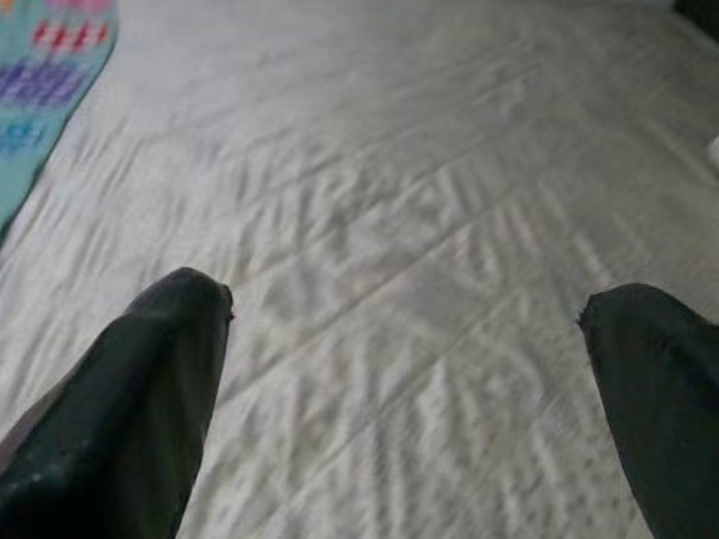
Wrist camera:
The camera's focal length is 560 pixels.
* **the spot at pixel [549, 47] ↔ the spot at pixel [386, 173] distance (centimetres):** 61.5
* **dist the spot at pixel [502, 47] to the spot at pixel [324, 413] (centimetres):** 89.8
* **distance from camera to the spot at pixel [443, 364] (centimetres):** 51.6
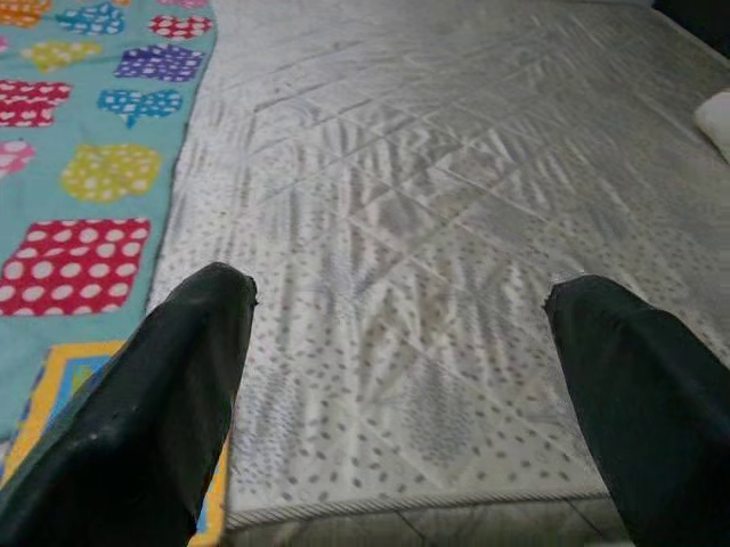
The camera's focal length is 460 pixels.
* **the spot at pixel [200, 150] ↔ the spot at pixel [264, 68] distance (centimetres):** 28.9
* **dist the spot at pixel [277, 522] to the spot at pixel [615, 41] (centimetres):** 133.1
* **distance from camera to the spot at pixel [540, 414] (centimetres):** 44.1
